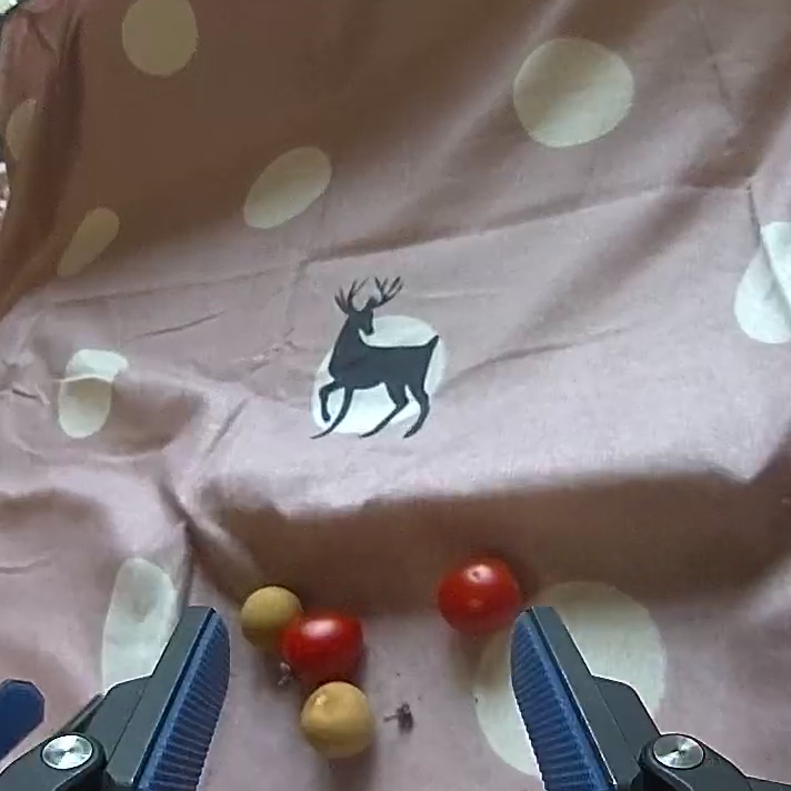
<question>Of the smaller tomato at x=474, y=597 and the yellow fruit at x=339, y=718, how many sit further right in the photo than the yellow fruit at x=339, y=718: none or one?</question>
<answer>one</answer>
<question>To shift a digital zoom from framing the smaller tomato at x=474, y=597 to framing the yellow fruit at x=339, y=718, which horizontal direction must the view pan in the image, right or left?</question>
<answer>left</answer>
